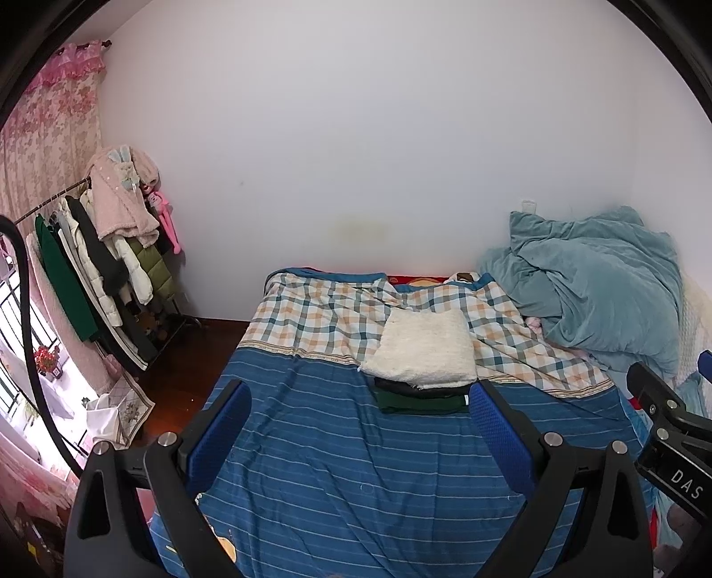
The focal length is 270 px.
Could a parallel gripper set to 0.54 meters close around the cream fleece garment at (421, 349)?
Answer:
Yes
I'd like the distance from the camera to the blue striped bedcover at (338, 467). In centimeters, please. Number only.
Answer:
63.8
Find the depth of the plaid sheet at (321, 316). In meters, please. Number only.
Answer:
1.137
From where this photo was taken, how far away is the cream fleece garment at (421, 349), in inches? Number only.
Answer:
28.9
